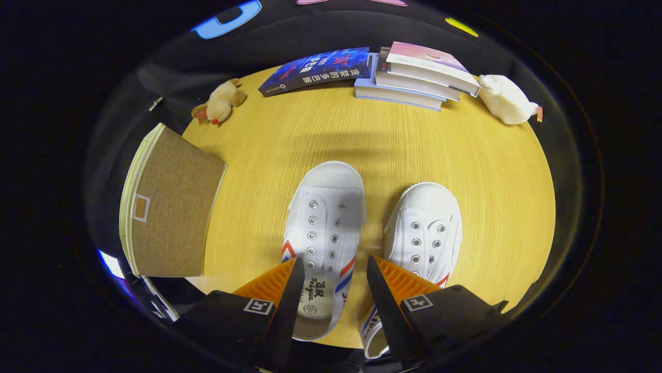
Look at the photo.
Q: The stacked books at [414, 77] is how far from the camera?
A: 19.2 centimetres
Q: The stacked books at [414, 77] is how far from the brown plush toy at [220, 102]?
A: 47.0 centimetres
Q: Find the distance between the brown plush toy at [220, 102] and the camera.
A: 31.8 centimetres
Q: Say the depth of the surface at [205, 132].
A: 36.4 centimetres
